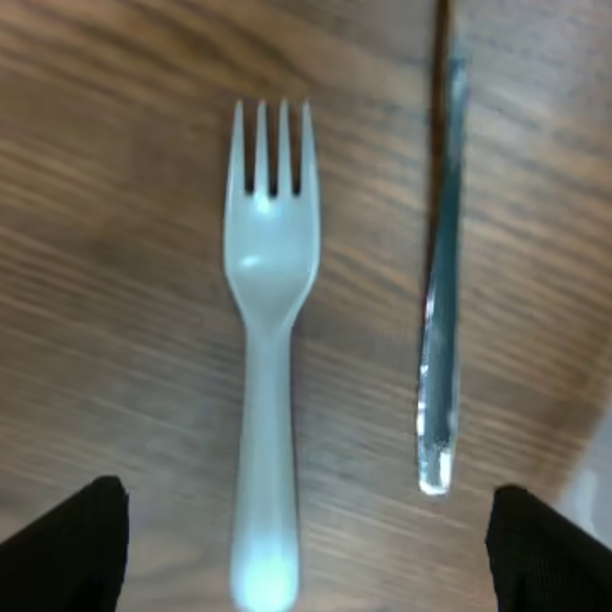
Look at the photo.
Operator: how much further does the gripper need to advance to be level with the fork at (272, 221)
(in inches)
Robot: Still 2.9 inches.
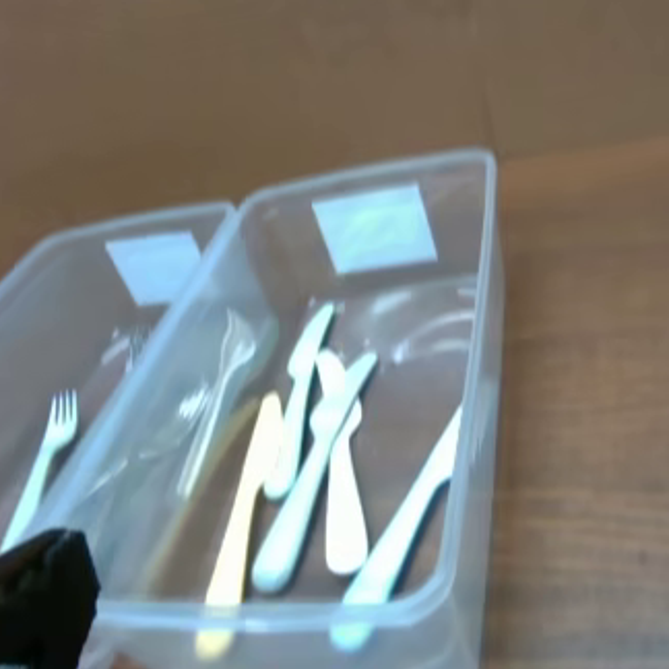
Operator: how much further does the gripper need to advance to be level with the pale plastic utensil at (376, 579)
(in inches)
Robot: Still 6.7 inches.
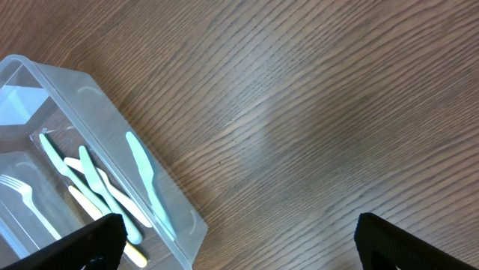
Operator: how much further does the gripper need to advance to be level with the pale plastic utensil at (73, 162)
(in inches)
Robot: Still 9.9 inches.
